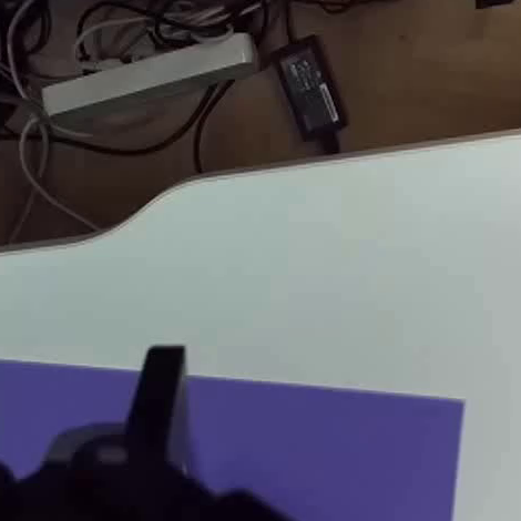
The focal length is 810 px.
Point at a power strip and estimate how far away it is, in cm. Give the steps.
Pixel: (191, 69)
Endpoints: (47, 110), (256, 52)
Apparent size = √((256 - 47)² + (110 - 52)²) = 217 px
True size ≈ 32.3 cm
Distance from the camera = focal length × true size / apparent size = 810 × 32.3 / 217 = 120.6 cm
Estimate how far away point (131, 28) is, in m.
1.19
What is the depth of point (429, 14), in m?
1.15
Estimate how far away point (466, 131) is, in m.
1.20
